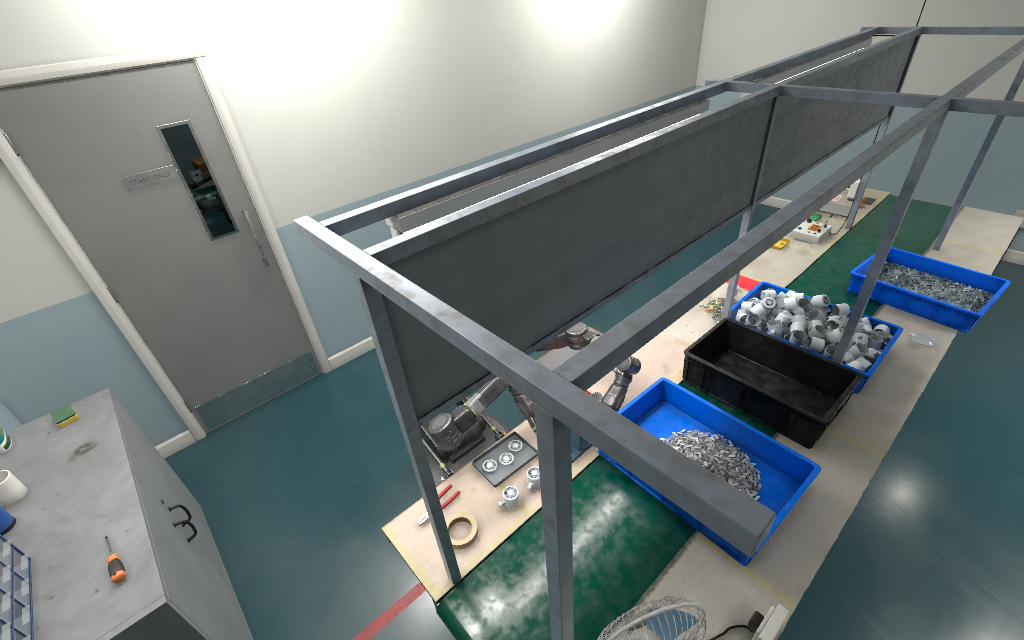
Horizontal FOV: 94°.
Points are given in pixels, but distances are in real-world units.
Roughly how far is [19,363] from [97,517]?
133.6 cm

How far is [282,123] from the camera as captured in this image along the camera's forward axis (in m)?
2.614

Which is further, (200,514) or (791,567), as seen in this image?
(200,514)

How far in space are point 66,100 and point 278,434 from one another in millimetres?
1946

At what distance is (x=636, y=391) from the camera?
78.13 inches

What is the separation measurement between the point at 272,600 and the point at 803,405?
241.4 cm

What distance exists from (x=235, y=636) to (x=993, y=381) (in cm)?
412.5

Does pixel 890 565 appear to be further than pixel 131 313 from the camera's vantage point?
No

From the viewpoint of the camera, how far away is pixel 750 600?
1.307 m

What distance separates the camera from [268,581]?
7.280ft

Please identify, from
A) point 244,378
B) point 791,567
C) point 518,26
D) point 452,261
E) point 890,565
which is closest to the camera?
point 452,261

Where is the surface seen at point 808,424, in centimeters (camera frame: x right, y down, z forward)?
(102.4, 36.1, 164.7)

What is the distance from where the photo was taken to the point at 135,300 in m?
2.480

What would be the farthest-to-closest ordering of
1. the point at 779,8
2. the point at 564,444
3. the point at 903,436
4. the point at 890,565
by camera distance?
the point at 779,8 > the point at 903,436 > the point at 890,565 > the point at 564,444

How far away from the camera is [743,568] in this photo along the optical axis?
137.7 centimetres

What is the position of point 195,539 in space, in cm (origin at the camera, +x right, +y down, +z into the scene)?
(-132.7, 92.0, 199.9)

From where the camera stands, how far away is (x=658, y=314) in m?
0.594

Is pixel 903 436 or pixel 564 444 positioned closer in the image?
pixel 564 444

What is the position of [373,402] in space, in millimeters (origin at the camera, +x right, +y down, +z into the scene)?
(-909, 542, 3131)

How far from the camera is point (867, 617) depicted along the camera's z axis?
6.257 feet

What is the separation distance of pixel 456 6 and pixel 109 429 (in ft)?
9.620

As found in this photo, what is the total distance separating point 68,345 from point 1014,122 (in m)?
6.227

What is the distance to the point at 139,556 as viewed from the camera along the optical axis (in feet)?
4.577
